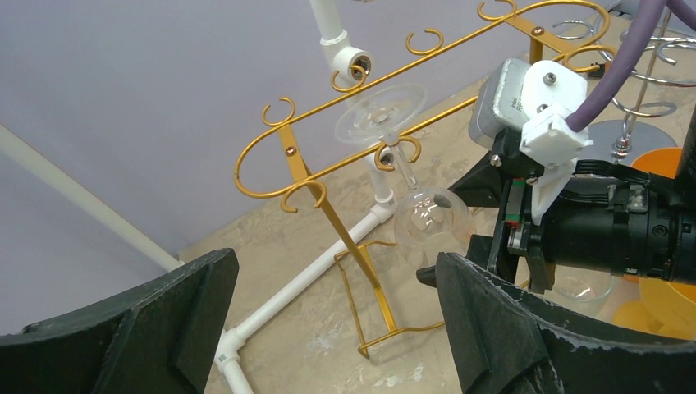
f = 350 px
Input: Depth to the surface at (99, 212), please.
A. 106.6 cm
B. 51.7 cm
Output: B
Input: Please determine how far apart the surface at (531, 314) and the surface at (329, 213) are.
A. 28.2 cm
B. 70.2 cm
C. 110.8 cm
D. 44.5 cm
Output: A
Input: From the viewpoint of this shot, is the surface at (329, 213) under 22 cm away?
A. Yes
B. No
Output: B
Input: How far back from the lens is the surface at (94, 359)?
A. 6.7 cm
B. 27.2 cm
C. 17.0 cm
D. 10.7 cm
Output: A
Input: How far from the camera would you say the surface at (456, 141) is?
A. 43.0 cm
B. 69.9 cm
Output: B
